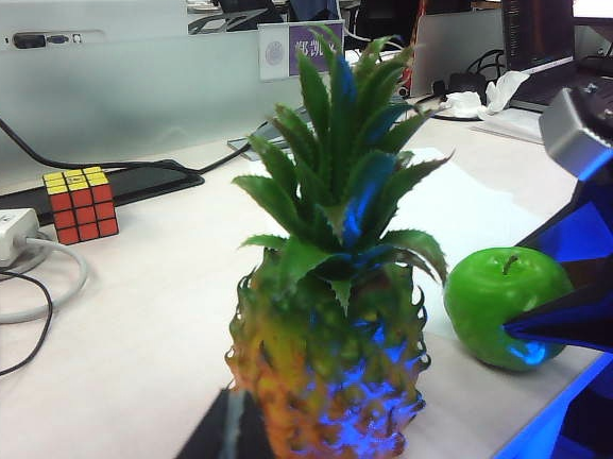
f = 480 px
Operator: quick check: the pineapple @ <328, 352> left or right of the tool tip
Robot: Right
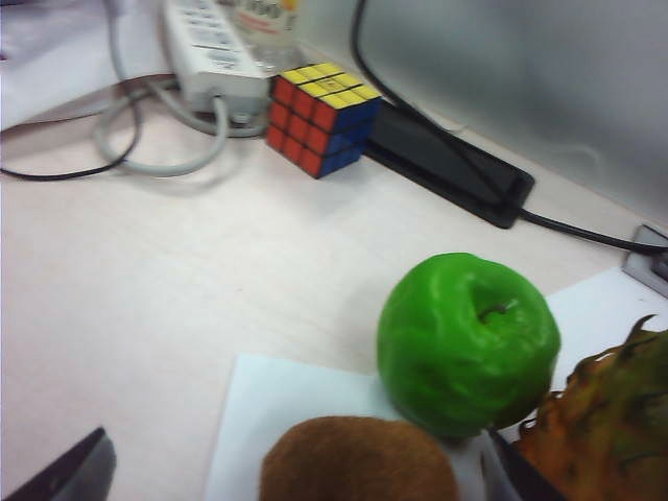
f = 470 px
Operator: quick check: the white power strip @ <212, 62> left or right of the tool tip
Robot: Left
